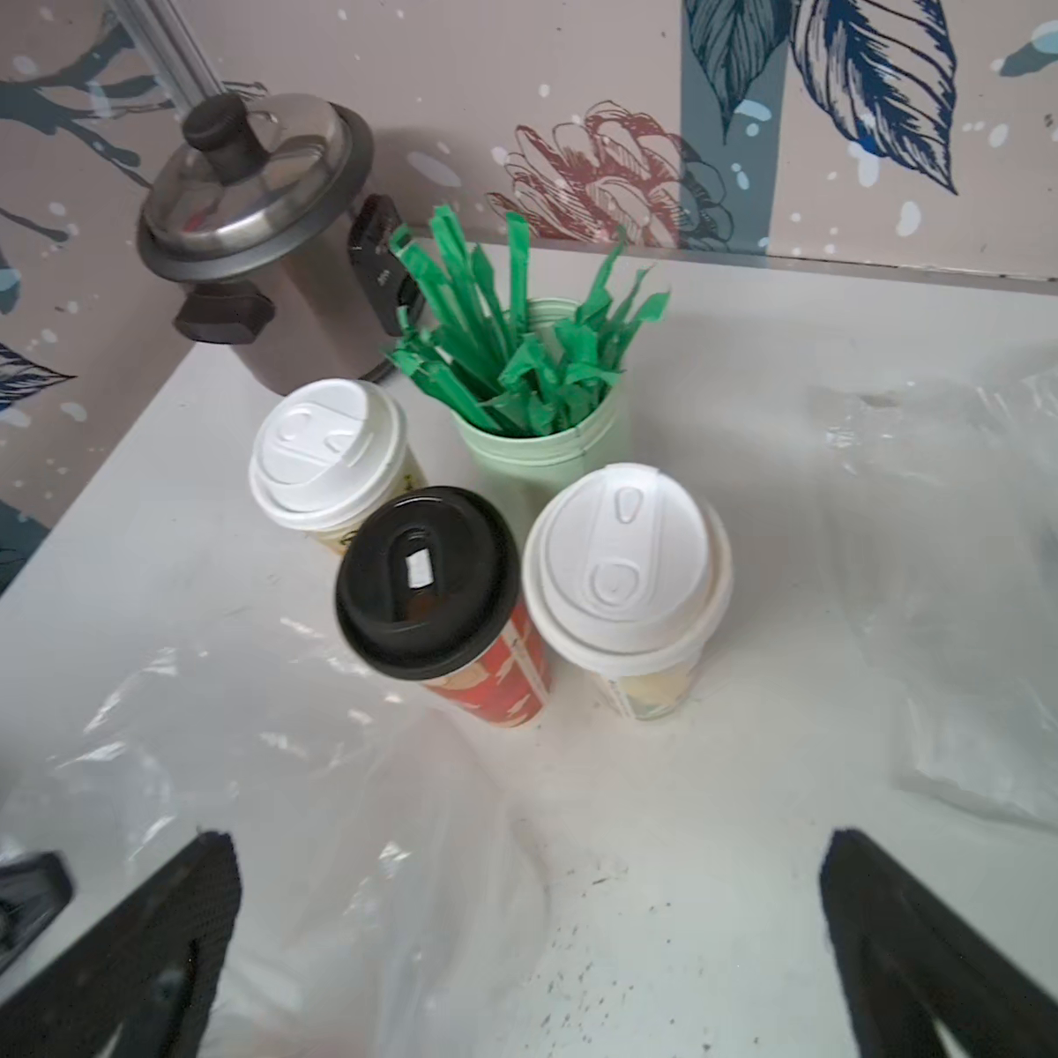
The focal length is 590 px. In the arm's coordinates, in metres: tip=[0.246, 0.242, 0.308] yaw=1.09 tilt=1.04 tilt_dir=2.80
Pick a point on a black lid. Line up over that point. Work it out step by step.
Black lid: pixel (437, 541)
Spot straight below the gripper: (654, 906)
Gap right in the image ≈ -0.072 m
Gap up in the image ≈ 0.128 m
Image right, in the arm's axes = (cos(yaw), sin(yaw)) = (cos(1.09), sin(1.09)) = (0.462, 0.887)
Image up, in the arm's axes = (-sin(yaw), cos(yaw)) = (-0.887, 0.462)
Move = gap right × image right + gap up × image up = -0.072 × (0.462, 0.887) + 0.128 × (-0.887, 0.462) = (-0.147, -0.005) m
Goal = tip + move = (0.246, 0.242) + (-0.147, -0.005) = (0.099, 0.237) m
Length of the move = √((-0.147)² + (-0.005)²) = 0.147 m
Lined up to begin with (within 0.02 m)? 0.147 ≥ 0.02, so no
